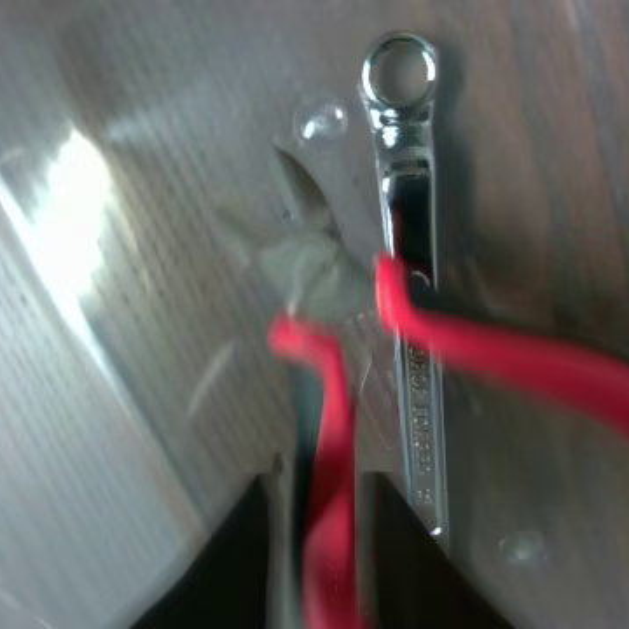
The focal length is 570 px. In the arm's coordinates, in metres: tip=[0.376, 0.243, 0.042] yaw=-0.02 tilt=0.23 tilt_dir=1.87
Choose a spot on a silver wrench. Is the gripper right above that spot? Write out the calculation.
Silver wrench: at (399, 110)
Spot straight below the gripper: (331, 418)
Offset right in the image ≈ 0.015 m
Offset up in the image ≈ 0.071 m
Image right, in the arm's axes = (cos(yaw), sin(yaw)) = (cos(-0.02), sin(-0.02)) = (1.000, -0.020)
Image up, in the arm's axes = (-sin(yaw), cos(yaw)) = (0.020, 1.000)
Move = offset right × image right + offset up × image up = 0.015 × (1.000, -0.020) + 0.071 × (0.020, 1.000) = (0.016, 0.071) m
New position = tip + move = (0.376, 0.243) + (0.016, 0.071) = (0.392, 0.314) m
Length of the move = √(0.016² + 0.071²) = 0.073 m
Lined up (within 0.02 m)? 0.073 ≥ 0.02, so no
